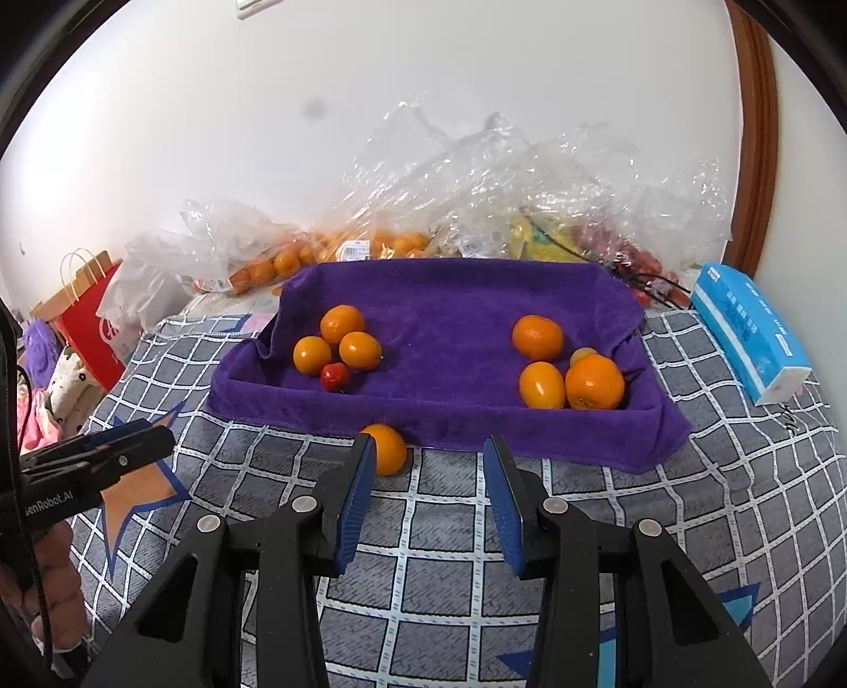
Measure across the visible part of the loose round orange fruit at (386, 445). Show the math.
Actual span: about 3.4 cm
Opposite edges: (379, 424), (396, 474)
Span in pixels = sqrt((396 - 379)^2 + (474 - 424)^2) = 53 px
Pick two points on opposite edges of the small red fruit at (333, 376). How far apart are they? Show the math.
Actual span: about 2.6 cm
Opposite edges: (321, 383), (350, 369)
Span in pixels = sqrt((350 - 321)^2 + (383 - 369)^2) = 32 px
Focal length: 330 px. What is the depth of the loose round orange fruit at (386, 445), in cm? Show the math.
Depth = focal length * actual span / span in pixels = 330 * 3.4 / 53 = 21.2 cm
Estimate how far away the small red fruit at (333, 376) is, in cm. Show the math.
Depth = focal length * actual span / span in pixels = 330 * 2.6 / 32 = 26.8 cm
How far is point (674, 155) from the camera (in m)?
0.32
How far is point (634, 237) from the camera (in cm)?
33.2
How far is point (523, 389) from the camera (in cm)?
22.1
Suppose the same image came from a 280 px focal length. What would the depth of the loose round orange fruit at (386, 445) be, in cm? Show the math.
Depth = focal length * actual span / span in pixels = 280 * 3.4 / 53 = 18.0 cm
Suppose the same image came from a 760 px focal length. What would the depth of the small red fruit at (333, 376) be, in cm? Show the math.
Depth = focal length * actual span / span in pixels = 760 * 2.6 / 32 = 61.8 cm
